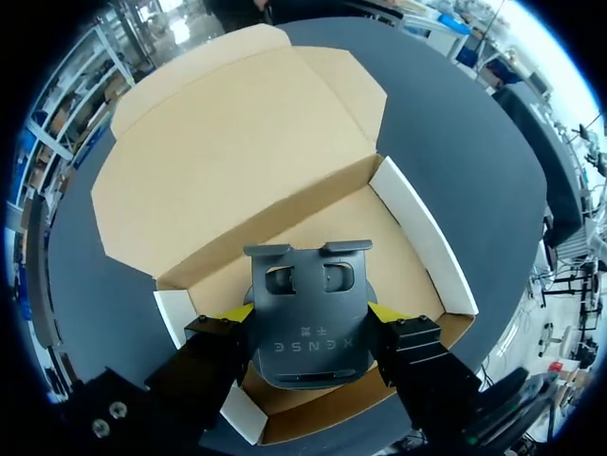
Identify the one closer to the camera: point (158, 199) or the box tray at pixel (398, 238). Point (158, 199) is nearer.
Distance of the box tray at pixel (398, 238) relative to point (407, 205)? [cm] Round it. Around 3cm.
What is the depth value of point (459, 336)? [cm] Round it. 10cm.
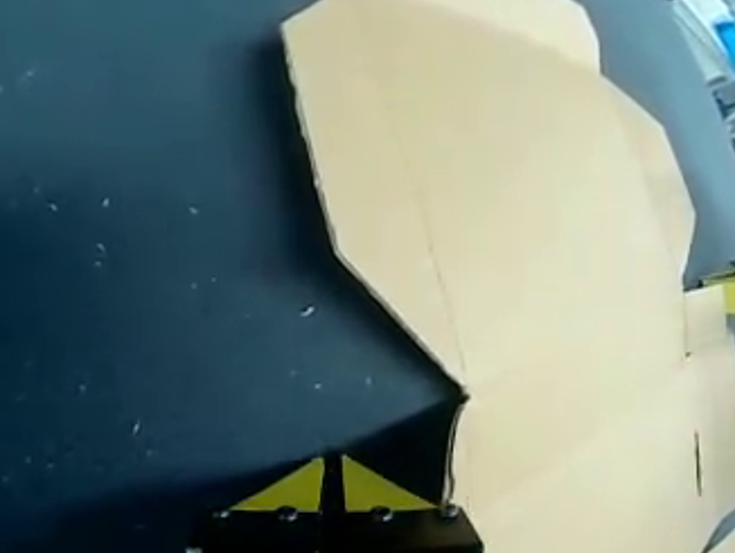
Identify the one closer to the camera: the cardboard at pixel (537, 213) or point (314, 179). Point (314, 179) is nearer.
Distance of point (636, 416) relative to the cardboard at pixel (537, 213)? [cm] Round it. Around 10cm.
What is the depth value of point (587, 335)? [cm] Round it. 17cm.
